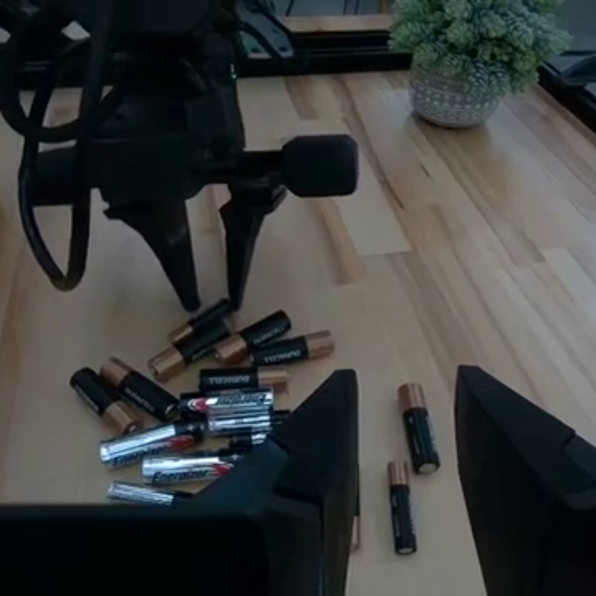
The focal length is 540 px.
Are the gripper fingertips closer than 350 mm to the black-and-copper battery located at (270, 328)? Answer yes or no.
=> Yes
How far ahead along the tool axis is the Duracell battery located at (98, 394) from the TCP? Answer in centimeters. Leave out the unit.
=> 15.1
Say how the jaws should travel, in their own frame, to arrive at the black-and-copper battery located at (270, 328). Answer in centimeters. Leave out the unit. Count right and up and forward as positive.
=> (-5.5, -7.4, 20.2)
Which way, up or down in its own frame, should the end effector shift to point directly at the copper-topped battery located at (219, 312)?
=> down
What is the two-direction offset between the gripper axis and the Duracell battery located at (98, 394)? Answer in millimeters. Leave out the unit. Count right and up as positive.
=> (-140, -90)
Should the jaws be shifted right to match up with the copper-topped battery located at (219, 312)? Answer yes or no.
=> No
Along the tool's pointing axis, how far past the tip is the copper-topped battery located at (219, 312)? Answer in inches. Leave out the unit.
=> 8.3
